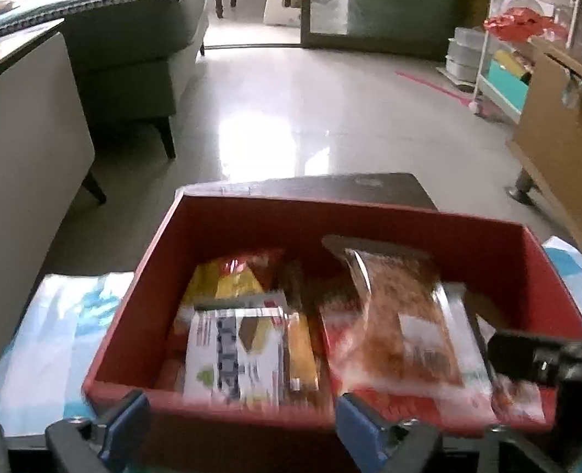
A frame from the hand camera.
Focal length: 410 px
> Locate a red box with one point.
column 348, row 230
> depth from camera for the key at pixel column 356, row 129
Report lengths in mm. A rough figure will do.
Key not found.
